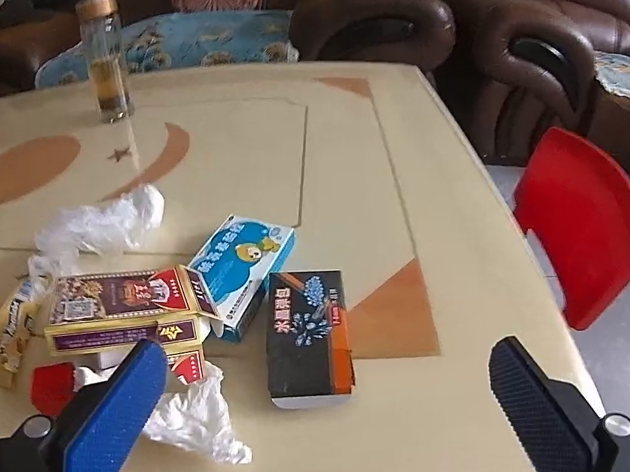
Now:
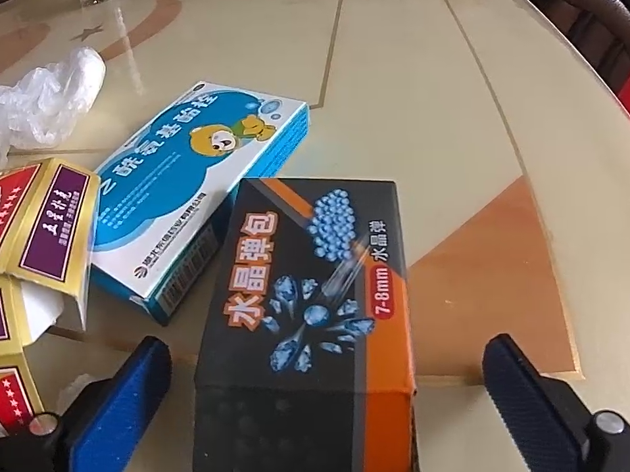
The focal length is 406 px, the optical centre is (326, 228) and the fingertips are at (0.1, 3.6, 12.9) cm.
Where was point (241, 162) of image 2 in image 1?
[266, 264]
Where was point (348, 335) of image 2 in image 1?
[324, 332]
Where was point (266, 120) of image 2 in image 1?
[274, 240]
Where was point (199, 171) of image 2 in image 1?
[246, 269]
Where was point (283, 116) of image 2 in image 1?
[283, 237]
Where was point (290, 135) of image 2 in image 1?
[287, 247]
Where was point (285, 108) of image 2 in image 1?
[283, 233]
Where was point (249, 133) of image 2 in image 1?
[267, 248]
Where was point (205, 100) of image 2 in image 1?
[237, 228]
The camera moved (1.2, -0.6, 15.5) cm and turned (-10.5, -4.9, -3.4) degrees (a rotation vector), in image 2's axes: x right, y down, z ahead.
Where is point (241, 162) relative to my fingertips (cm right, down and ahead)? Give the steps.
In image 1: (266, 264)
Lens distortion: small
Without the rotation = (266, 264) rotated by (10.5, 4.9, 3.4) degrees = (301, 187)
Shift in x = 301 - 241 = 60 px
Pixels from centre = 301 - 326 = -25 px
Depth = (focal length * move right - pixels from centre * move ahead) / shift = (406 * 1.2 - (-25) * 15.5) / 60 = (487.2 - (-387.5)) / 60 = 874.7 / 60 = 14.6 cm
Right of the camera = (x - centre x) * depth / focal length = (241 - 326) * 14.6 / 406 = -3.1 cm
Down from the camera = (y - centre y) * depth / focal length = (162 - 228) * 14.6 / 406 = -2.4 cm
From the fingertips = (right, down, depth) - fingertips = (-3.1, -2.4, 14.6) - (0.1, 3.6, 12.9) = (-3.2, -6.0, 1.7) cm
Between the fingers? no
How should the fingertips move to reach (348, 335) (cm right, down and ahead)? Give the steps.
In image 1: (324, 332)
Lens distortion: small
Without the rotation = (324, 332) rotated by (10.5, 4.9, 3.4) degrees = (355, 256)
Shift in y = 256 - 335 = -79 px
Pixels from centre = 256 - 228 = 28 px
Depth = (focal length * move down - pixels from centre * move ahead) / shift = (406 * (-0.6) - 28 * 15.5) / (-79) = (-243.6 - 434) / (-79) = -677.6 / (-79) = 8.6 cm
Right of the camera = (x - centre x) * depth / focal length = (348 - 326) * 8.6 / 406 = 0.5 cm
Down from the camera = (y - centre y) * depth / focal length = (335 - 228) * 8.6 / 406 = 2.3 cm
From the fingertips = (right, down, depth) - fingertips = (0.5, 2.3, 8.6) - (0.1, 3.6, 12.9) = (0.4, -1.3, -4.3) cm
Between the fingers? no
